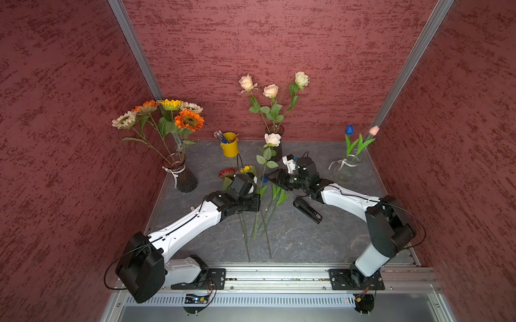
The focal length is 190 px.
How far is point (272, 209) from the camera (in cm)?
94.5
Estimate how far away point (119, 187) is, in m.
0.76
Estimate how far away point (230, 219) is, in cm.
91.7
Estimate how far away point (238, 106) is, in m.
1.07
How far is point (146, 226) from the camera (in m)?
0.94
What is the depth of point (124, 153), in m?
0.78
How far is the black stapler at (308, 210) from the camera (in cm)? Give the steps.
Edge pixels: (295, 199), (321, 221)
True size ≈ 15.2 cm
Apparent size = √((321 - 295)² + (221 - 199)²) = 34 px
Depth = focal length · true size / apparent size = 190 · 15.2 / 34 = 84.9 cm
